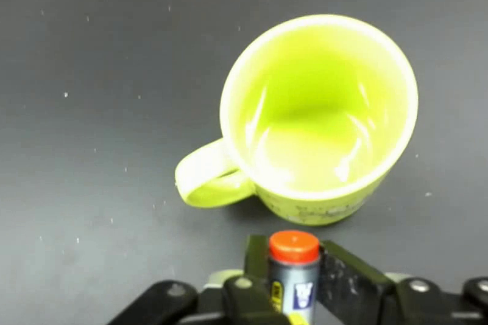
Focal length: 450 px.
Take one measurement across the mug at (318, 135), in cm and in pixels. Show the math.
Actual size: about 8.0 cm
Endpoints: (224, 84), (386, 173)
Size in the image = sqrt((386 - 224)^2 + (173 - 84)^2) = 185 px
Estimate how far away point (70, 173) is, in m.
0.324
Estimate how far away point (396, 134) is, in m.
0.196
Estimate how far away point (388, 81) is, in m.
0.203
